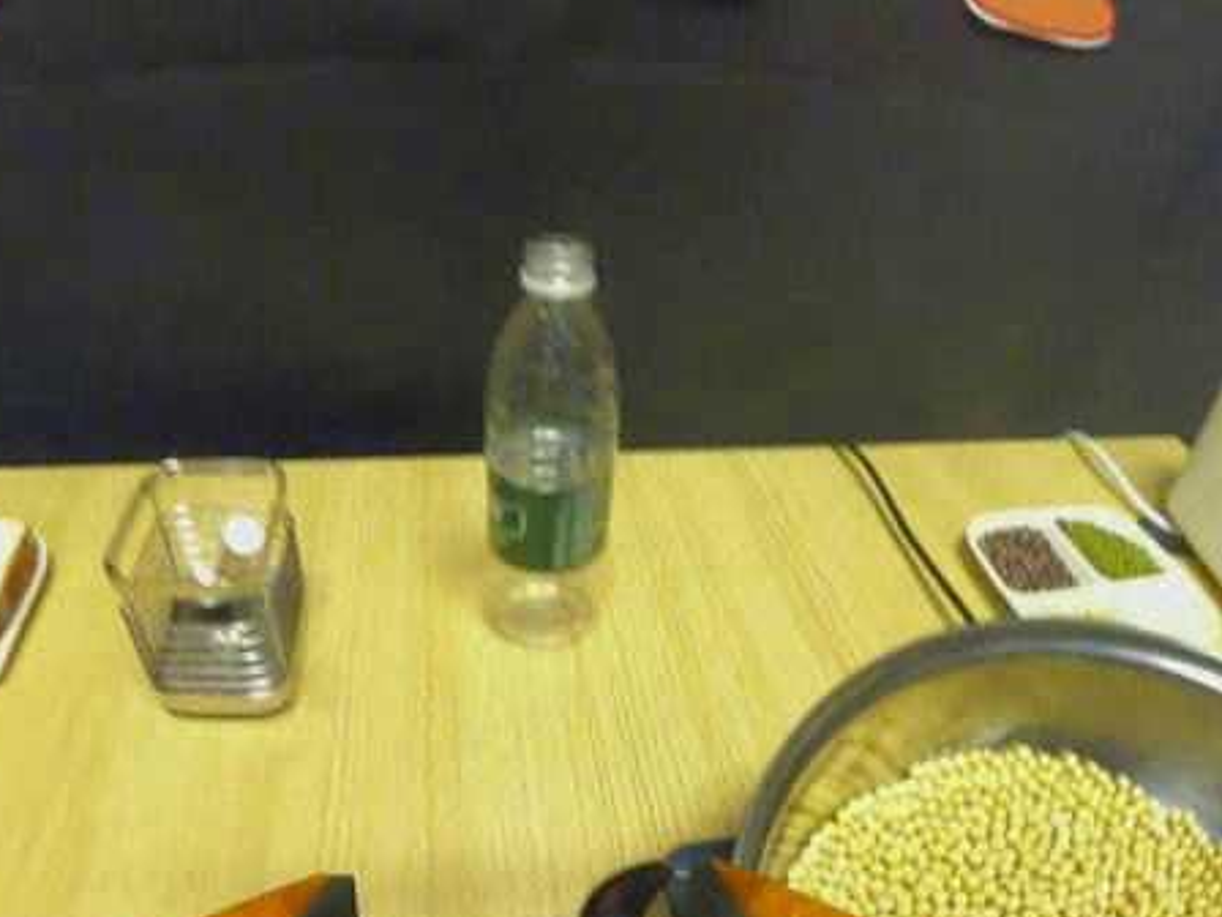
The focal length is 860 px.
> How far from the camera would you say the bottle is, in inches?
14.9 inches.
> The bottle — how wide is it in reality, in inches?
2.4 inches.
